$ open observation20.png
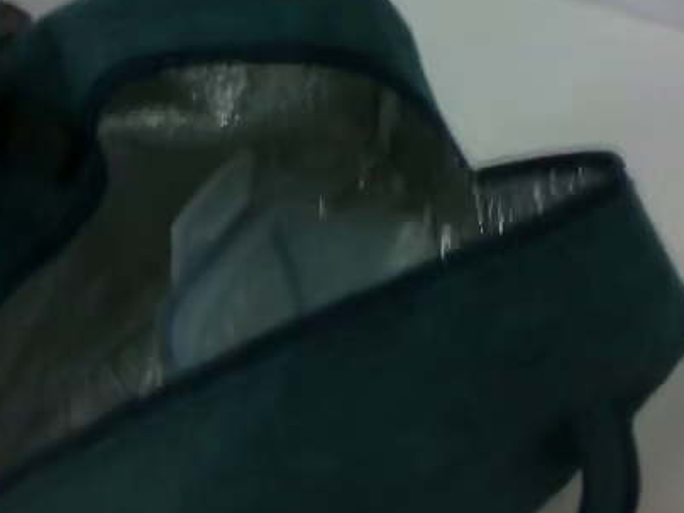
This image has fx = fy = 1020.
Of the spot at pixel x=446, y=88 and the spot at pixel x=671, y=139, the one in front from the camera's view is the spot at pixel x=671, y=139.
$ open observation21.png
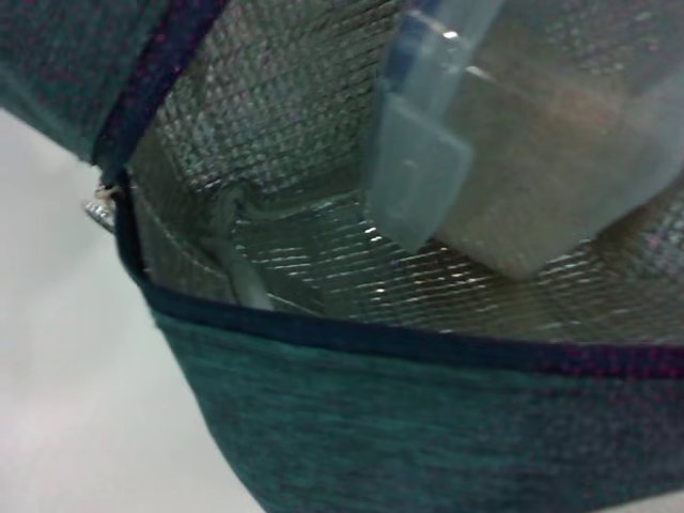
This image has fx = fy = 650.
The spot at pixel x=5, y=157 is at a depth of 0.288 m.
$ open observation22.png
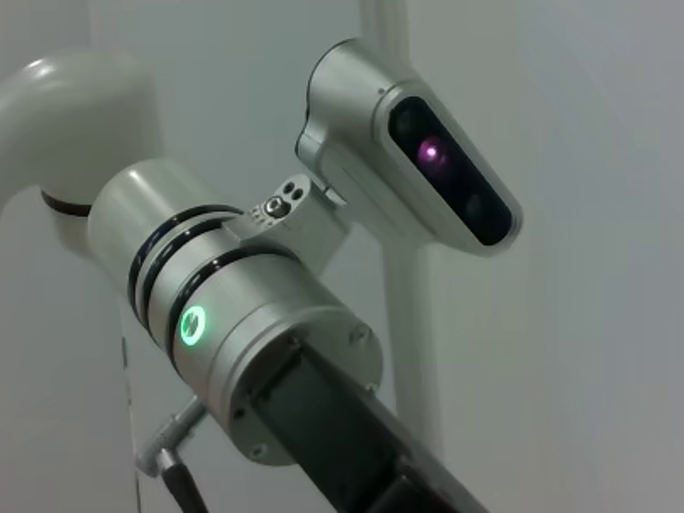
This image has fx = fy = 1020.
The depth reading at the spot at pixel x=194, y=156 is 1.416 m.
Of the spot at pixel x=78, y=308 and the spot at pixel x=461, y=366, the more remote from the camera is the spot at pixel x=78, y=308.
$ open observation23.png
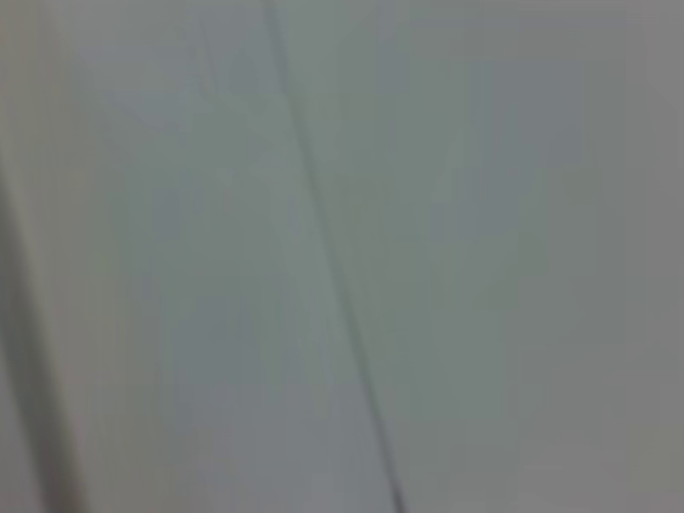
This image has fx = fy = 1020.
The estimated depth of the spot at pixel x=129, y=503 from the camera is 1.134 m.
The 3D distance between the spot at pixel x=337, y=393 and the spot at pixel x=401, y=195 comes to 0.178 m.
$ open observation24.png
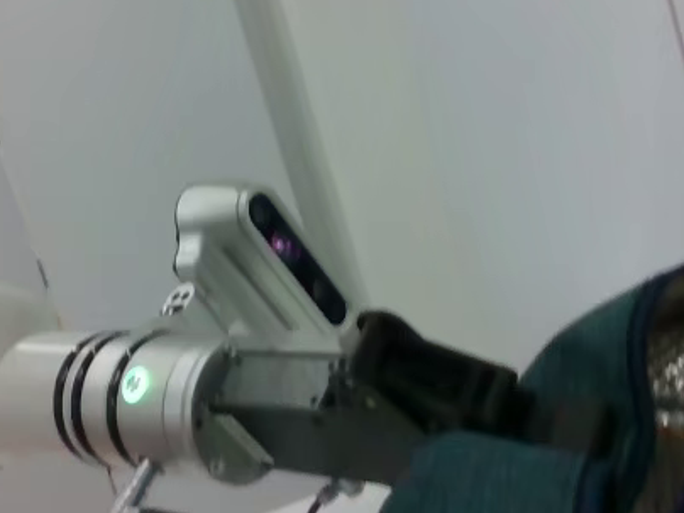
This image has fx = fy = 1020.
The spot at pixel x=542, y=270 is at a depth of 0.900 m.
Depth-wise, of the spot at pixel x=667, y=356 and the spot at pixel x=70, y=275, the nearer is the spot at pixel x=667, y=356.
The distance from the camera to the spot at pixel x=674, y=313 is 0.297 m.
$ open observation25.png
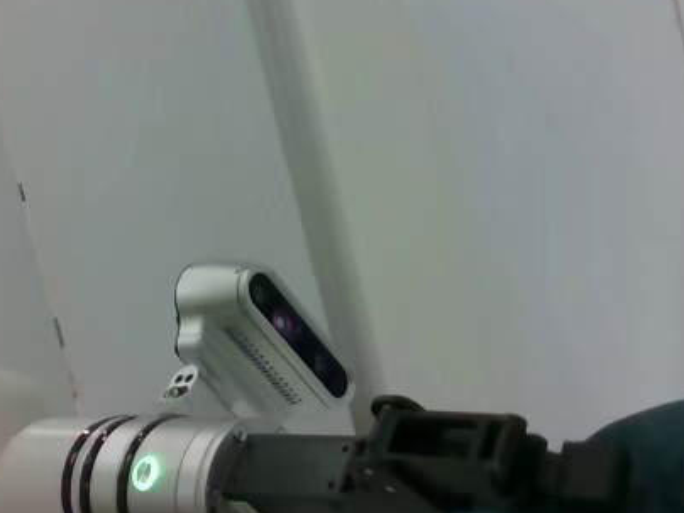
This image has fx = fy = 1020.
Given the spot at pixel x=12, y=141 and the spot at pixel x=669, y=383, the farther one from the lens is the spot at pixel x=12, y=141.
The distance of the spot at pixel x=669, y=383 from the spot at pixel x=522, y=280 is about 0.199 m.
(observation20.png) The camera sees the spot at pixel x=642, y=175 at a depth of 0.499 m.
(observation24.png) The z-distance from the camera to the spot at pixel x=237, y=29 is 1.435 m.
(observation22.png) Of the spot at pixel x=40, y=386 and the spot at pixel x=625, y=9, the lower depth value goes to the spot at pixel x=625, y=9.
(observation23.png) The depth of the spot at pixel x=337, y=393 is 0.696 m.
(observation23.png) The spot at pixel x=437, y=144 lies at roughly 0.540 m from the camera.
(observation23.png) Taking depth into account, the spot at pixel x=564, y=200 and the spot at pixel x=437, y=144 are 0.088 m apart.
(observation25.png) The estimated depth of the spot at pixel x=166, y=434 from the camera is 0.387 m.
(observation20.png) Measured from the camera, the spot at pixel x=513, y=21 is 0.642 m away.
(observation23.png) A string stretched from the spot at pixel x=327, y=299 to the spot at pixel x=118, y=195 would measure 0.340 m.
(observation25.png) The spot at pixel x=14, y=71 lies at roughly 1.419 m from the camera.
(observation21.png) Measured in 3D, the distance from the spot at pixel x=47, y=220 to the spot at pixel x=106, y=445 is 0.098 m.
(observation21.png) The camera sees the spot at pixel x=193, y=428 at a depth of 0.250 m.
